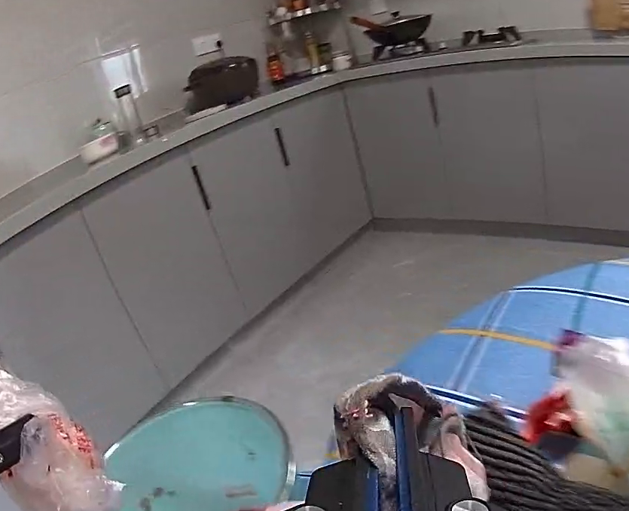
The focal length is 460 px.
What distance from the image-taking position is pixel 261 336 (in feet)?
5.471

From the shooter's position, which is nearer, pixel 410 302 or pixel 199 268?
pixel 199 268

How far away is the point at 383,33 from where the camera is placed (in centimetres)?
184.6

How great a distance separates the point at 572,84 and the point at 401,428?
64.14 inches

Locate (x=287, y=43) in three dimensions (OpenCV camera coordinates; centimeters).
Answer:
(-17.3, -114.7, 233.6)

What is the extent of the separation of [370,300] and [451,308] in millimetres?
311

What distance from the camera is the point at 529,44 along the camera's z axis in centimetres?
137.4

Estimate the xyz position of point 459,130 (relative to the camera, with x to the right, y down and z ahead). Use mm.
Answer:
(549, -498, 1704)

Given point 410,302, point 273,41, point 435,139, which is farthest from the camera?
point 273,41

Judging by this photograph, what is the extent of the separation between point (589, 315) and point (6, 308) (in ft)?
3.894

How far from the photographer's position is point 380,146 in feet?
6.458

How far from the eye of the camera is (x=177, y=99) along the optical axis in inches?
77.22

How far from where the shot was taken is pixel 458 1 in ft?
6.340

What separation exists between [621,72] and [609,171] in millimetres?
371

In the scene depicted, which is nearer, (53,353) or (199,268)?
(53,353)

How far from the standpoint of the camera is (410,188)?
1985 mm

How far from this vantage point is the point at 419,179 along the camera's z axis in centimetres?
193.3
